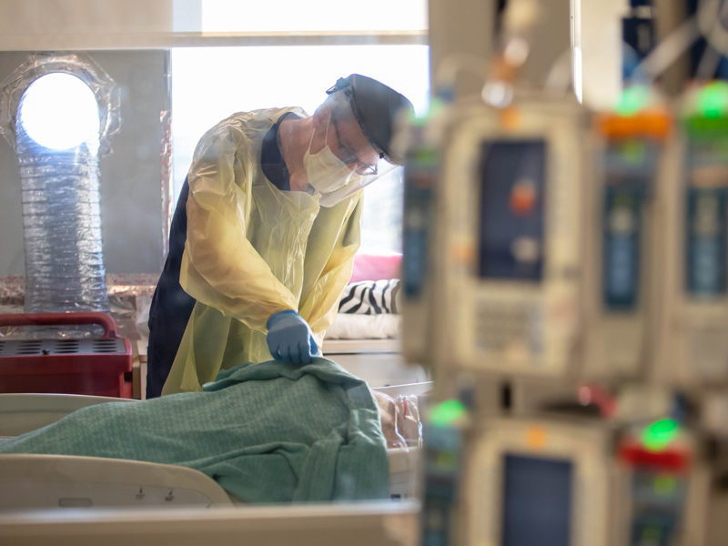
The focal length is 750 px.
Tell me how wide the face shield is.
approx. 0.22 meters
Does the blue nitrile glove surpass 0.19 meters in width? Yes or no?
no
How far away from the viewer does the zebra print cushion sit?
approx. 1.83 meters
